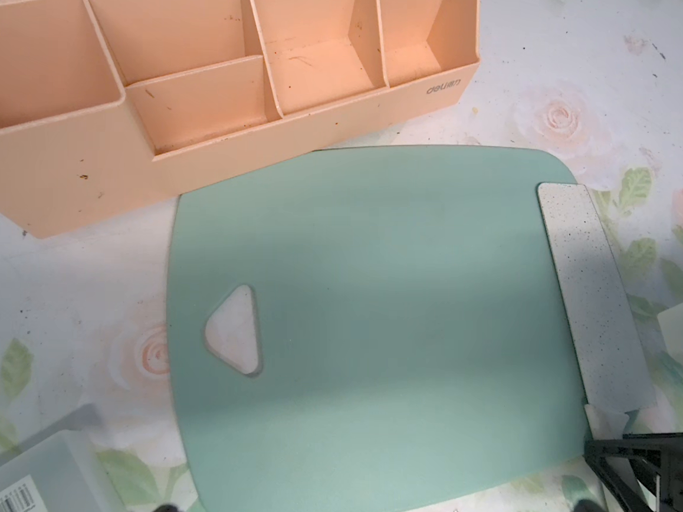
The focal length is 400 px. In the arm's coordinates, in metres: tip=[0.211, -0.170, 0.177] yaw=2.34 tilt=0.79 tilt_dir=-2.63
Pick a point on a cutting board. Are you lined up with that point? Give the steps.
Cutting board: at (409, 397)
Going straight down, the gripper lands at: (313, 435)
Error right in the picture ≈ 0.064 m
Error up in the picture ≈ 0.022 m
Picture right, in the arm's axes = (cos(yaw), sin(yaw)) = (cos(2.34), sin(2.34)) = (-0.696, 0.718)
Picture up, in the arm's axes = (-sin(yaw), cos(yaw)) = (-0.718, -0.696)
Move = error right × picture right + error up × picture up = 0.064 × (-0.696, 0.718) + 0.022 × (-0.718, -0.696) = (-0.060, 0.031) m
Goal = tip + move = (0.211, -0.170) + (-0.060, 0.031) = (0.151, -0.139) m
Distance to move = √((-0.060)² + 0.031²) = 0.068 m
Lined up (within 0.02 m)? 0.068 ≥ 0.02, so no
